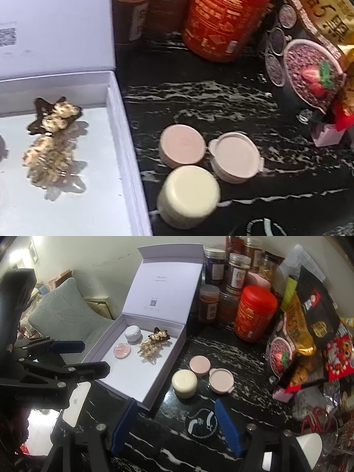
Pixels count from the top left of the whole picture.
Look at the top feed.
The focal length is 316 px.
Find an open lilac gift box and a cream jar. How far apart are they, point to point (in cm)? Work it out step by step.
Open lilac gift box: pixel (135, 217), depth: about 28.2 cm
Cream jar: pixel (189, 196), depth: about 28.0 cm
Offset in the image plane: about 5.3 cm
Depth offset = 28.2 - 28.0 = 0.2 cm
Straight-line distance = sqrt(offset in the image plane^2 + depth offset^2) = sqrt(5.3^2 + 0.2^2) = 5.3 cm
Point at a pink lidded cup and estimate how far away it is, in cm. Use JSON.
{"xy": [234, 156], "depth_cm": 34.3}
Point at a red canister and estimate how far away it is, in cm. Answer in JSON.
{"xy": [229, 4], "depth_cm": 34.8}
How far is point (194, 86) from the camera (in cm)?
41.3
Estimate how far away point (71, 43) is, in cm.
31.2
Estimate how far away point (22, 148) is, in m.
0.331
